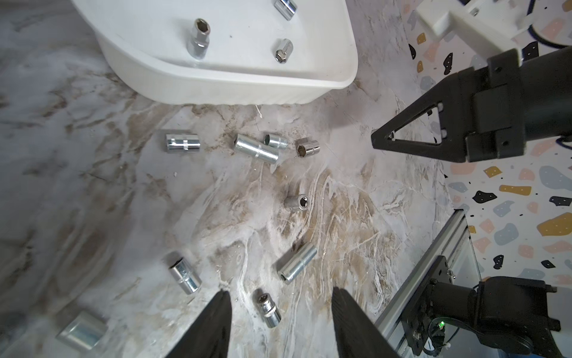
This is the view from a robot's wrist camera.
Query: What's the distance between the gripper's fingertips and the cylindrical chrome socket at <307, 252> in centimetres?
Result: 12.9 centimeters.
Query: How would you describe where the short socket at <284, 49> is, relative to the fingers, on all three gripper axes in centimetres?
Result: Right by 0.3 centimeters / up by 11.6 centimeters / forward by 22.1 centimeters.
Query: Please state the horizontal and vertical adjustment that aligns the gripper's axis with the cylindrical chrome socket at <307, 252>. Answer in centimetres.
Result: Right by 2.6 centimeters / down by 7.2 centimeters.
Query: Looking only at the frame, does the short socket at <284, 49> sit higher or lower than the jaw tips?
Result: Higher.
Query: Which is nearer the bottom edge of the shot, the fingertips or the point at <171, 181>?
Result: The fingertips.
